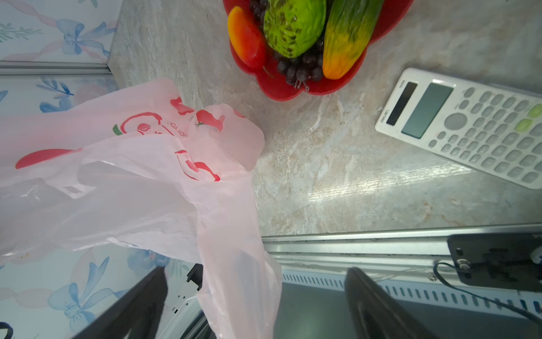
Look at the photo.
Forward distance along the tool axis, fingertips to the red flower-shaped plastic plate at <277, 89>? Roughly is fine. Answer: 27 cm.
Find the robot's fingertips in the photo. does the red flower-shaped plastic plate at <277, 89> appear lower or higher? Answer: Higher.
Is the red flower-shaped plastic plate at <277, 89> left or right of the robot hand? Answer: Right.
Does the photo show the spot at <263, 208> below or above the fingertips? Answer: Above.
